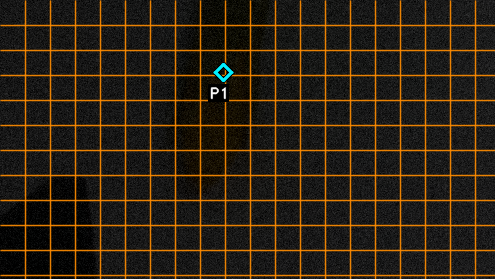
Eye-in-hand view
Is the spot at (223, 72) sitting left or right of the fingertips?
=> The side of the gripper that the spot at (223, 72) is on is the left.
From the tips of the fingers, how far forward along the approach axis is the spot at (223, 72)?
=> Along the gripper's pointing direction, the spot at (223, 72) lies ahead of the fingertips by 29.2 cm.
